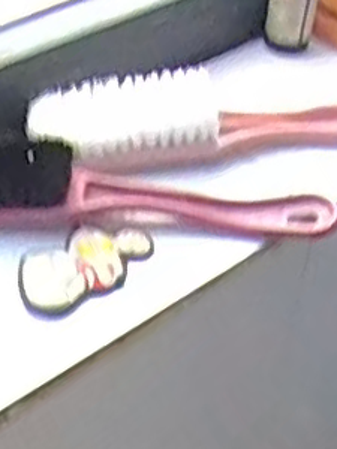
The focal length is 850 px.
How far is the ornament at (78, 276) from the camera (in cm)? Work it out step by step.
Endpoints: (21, 297), (150, 235)
True span ≈ 6.3 cm
Apparent span = √((150 - 21)² + (297 - 235)²) = 143 px
Distance = focal length × true span / apparent span = 850 × 6.3 / 143 = 37.4 cm
